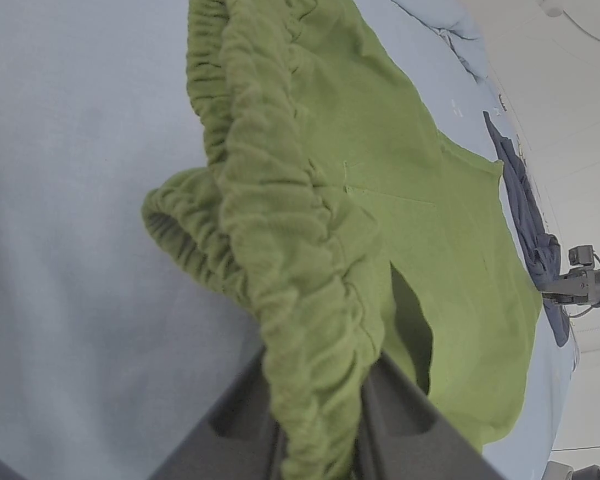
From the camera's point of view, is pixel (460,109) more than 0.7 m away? No
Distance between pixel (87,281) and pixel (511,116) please approx 1.293 m
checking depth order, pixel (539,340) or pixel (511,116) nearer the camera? The nearer one is pixel (539,340).
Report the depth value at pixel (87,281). 0.085 m from the camera.
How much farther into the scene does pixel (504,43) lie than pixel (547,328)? 0.364 m, approximately.
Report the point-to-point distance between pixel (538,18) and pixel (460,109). Best guess: 1.004 m.
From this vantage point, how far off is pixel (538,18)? Maybe 0.700 m.
